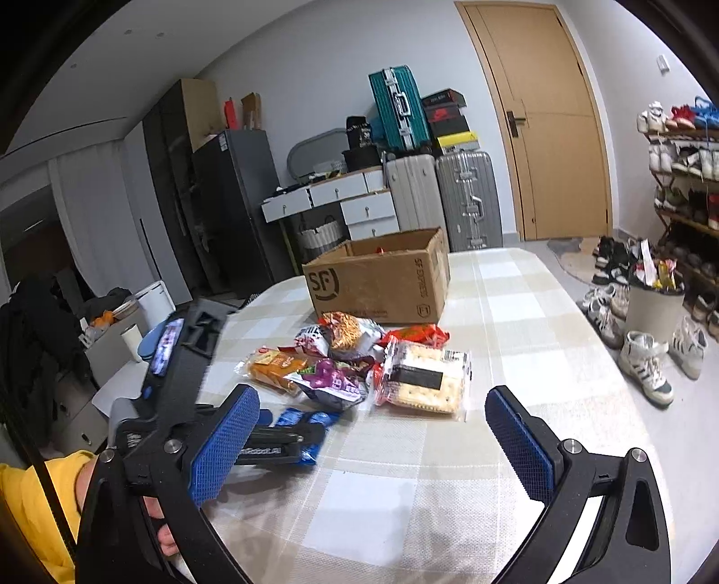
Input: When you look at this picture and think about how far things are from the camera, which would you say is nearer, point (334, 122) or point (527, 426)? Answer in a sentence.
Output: When point (334, 122) and point (527, 426) are compared by distance to the camera, the closer is point (527, 426).
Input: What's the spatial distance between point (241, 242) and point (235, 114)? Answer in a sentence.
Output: Measured in 3D, the distance from point (241, 242) to point (235, 114) is 140 centimeters.
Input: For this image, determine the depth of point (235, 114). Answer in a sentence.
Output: Point (235, 114) lies at roughly 201 centimeters from the camera.
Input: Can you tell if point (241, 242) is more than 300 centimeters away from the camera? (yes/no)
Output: No.
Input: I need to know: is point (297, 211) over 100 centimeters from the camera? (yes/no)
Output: Yes.
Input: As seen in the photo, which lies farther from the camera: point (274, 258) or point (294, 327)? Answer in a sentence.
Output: For point (274, 258) versus point (294, 327), the deeper object is point (274, 258).
